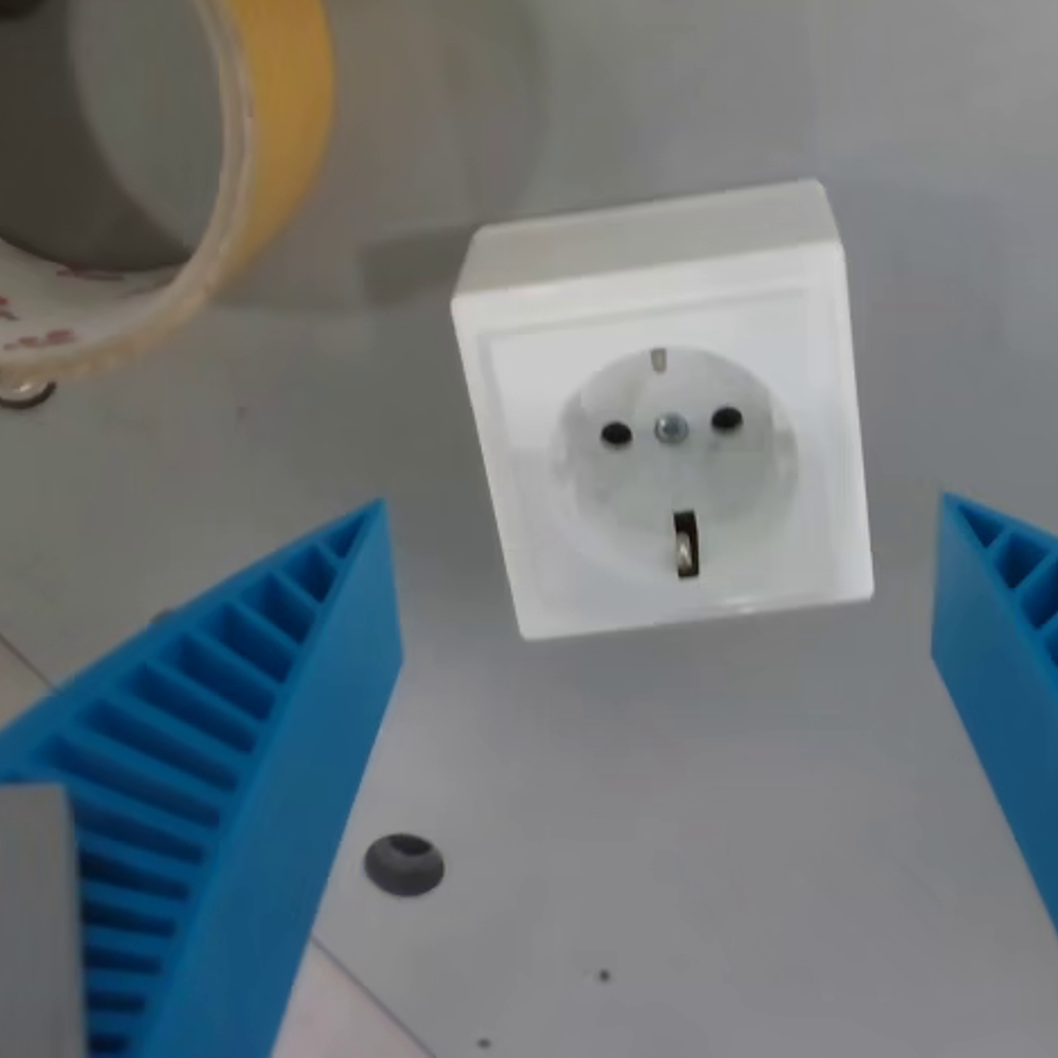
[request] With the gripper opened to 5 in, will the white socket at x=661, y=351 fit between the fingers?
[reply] Yes.
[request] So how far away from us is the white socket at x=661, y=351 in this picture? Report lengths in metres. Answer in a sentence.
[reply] Seen from the camera, the white socket at x=661, y=351 lies at a depth of 0.219 m.
